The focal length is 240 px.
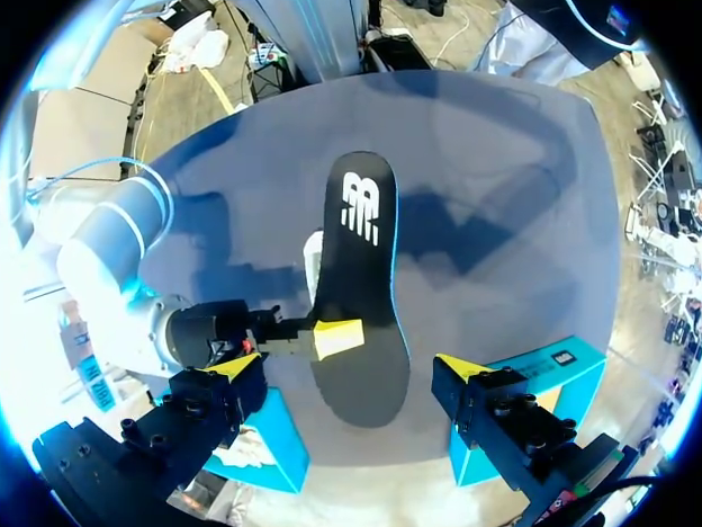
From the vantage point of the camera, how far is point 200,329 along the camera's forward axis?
166mm

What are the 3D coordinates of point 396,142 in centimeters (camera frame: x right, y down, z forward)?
(8.3, -22.1, 39.0)

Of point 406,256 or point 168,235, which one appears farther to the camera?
point 168,235

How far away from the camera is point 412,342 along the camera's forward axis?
17.31 inches

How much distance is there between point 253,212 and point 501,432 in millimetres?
482

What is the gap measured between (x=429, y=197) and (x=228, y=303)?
14.05 inches

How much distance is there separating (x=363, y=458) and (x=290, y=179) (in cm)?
72.9

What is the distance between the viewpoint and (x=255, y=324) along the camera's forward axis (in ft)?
0.622

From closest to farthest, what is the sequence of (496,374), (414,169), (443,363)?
(496,374), (443,363), (414,169)

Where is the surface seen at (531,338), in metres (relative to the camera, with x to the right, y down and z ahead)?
(0.412, 0.168, 0.407)

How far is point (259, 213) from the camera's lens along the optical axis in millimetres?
437

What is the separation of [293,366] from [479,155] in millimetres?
580

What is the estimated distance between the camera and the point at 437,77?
35.5 centimetres

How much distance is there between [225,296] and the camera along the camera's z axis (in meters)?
0.473

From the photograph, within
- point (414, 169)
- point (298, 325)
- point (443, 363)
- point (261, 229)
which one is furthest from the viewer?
point (261, 229)

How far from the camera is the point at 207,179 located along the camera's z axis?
1.440ft

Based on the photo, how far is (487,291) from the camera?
40.8 centimetres

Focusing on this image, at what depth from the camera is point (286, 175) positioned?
0.420 metres

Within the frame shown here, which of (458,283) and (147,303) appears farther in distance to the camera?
(458,283)

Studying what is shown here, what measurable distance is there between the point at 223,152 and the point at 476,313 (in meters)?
0.628

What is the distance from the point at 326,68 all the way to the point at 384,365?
89.2 cm

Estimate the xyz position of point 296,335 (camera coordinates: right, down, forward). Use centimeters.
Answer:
(-4.3, 5.6, 17.8)

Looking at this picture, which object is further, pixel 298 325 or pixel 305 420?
pixel 305 420
